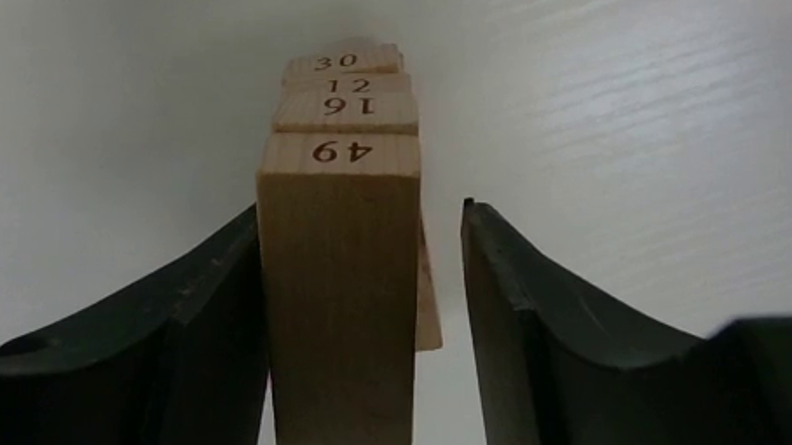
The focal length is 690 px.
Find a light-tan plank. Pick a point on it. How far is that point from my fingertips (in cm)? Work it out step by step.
Where the fingertips would meet: pixel (369, 215), depth ≈ 14.9 cm
Light-tan plank: pixel (337, 194), depth ≈ 10.3 cm
Forward = object depth - fingertip depth = 10.3 - 14.9 = -4.6 cm
Right of the fingertips ≈ -0.3 cm
Down from the fingertips ≈ -0.9 cm
Straight-line distance = √(forward² + right² + down²) = √((-4.6)² + (-0.3)² + (-0.9)²) = 4.7 cm
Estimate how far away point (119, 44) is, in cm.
16.4
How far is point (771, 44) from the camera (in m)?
0.166
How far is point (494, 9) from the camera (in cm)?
16.2
